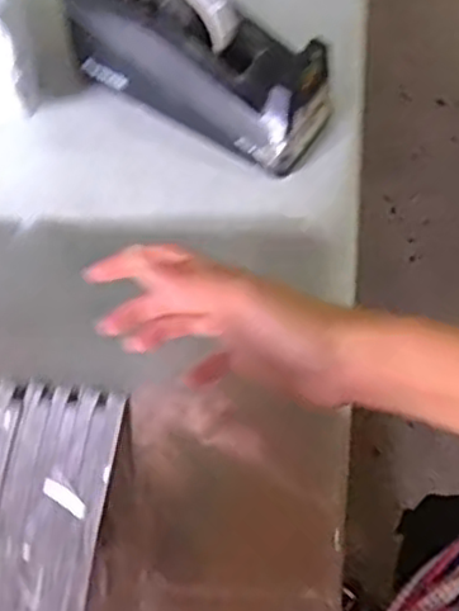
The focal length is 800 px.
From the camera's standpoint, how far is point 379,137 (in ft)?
5.067

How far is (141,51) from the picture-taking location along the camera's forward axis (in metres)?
0.556

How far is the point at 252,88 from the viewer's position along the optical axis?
0.554 m

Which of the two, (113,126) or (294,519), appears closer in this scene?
(294,519)

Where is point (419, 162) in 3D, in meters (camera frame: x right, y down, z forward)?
(0.367, -0.279, 1.551)

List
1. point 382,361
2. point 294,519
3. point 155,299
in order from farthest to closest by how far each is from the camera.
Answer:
point 294,519
point 155,299
point 382,361

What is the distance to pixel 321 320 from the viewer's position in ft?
1.257

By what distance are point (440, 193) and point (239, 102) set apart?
3.478 ft

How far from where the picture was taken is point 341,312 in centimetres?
38.9

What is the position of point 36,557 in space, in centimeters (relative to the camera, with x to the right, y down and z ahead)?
(-7.1, 9.1, 30.1)

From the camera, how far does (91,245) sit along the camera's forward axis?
0.564 metres

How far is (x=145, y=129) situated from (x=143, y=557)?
310 millimetres

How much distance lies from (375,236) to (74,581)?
125.8 cm

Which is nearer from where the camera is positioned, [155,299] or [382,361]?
[382,361]

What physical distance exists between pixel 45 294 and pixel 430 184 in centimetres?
113.4

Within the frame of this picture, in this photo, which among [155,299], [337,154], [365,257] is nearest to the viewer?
[155,299]

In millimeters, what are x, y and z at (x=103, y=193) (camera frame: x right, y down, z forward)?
(-98, -87, 609)

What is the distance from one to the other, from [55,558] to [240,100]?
353mm

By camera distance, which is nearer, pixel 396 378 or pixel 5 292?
pixel 396 378

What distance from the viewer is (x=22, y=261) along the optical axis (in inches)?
21.82

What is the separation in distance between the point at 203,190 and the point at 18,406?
31.6 centimetres

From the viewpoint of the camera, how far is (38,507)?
1.006 feet

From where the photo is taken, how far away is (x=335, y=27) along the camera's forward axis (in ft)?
2.208
